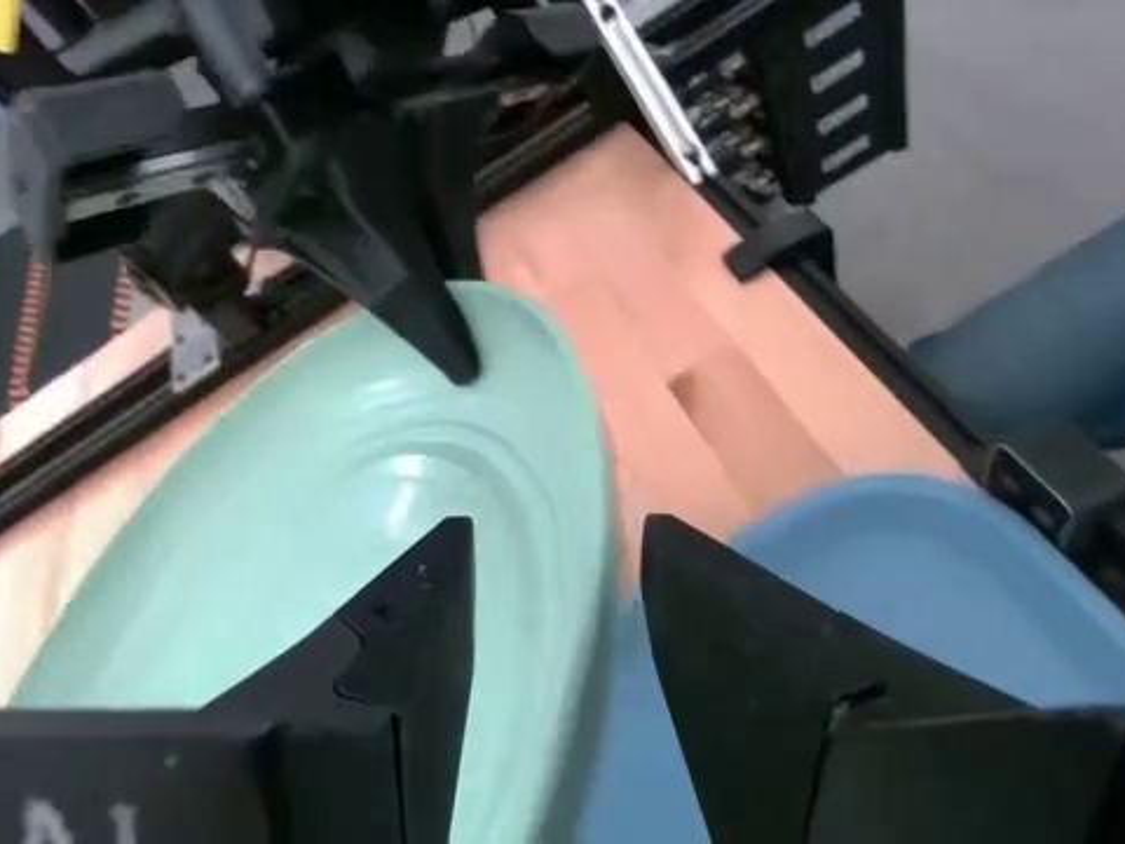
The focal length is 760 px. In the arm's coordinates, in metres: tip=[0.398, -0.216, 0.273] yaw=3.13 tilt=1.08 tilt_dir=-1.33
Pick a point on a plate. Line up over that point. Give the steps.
Plate: at (359, 448)
Where the gripper would land: (610, 624)
Error right in the image ≈ -0.087 m
Error up in the image ≈ 0.093 m
Image right, in the arm's axes = (cos(yaw), sin(yaw)) = (cos(3.13), sin(3.13)) = (-1.000, 0.012)
Image up, in the arm's axes = (-sin(yaw), cos(yaw)) = (-0.012, -1.000)
Move = error right · image right + error up · image up = -0.087 · (-1.000, 0.012) + 0.093 · (-0.012, -1.000) = (0.086, -0.094) m
New position = tip + move = (0.398, -0.216) + (0.086, -0.094) = (0.484, -0.310) m
Length of the move = √(0.086² + (-0.094)²) = 0.127 m
Lined up to begin with (within 0.02 m)? 0.127 ≥ 0.02, so no
